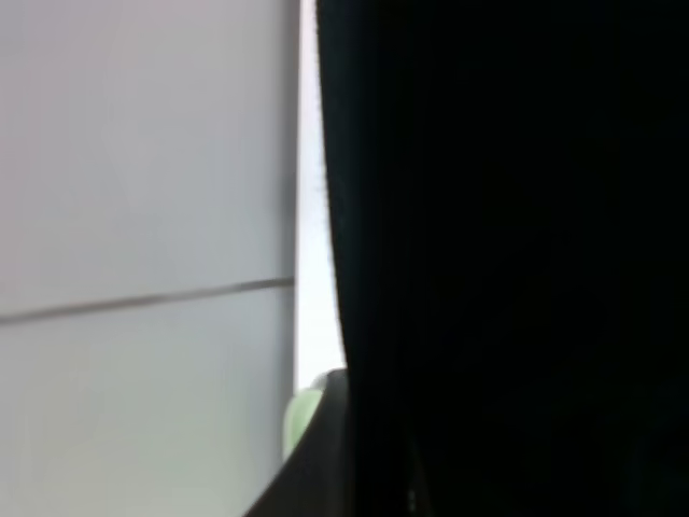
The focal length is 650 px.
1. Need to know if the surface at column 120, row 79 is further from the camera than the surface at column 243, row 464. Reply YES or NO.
NO.
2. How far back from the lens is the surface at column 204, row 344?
14.2 inches.
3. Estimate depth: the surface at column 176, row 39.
13.1 inches.
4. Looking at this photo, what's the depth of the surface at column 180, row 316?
13.7 inches.
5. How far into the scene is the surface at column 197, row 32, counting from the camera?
13.4 inches.
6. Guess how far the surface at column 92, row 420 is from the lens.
12.8 inches.
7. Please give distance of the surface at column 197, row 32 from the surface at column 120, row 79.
2.0 inches.
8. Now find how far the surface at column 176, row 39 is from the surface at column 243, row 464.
9.4 inches.
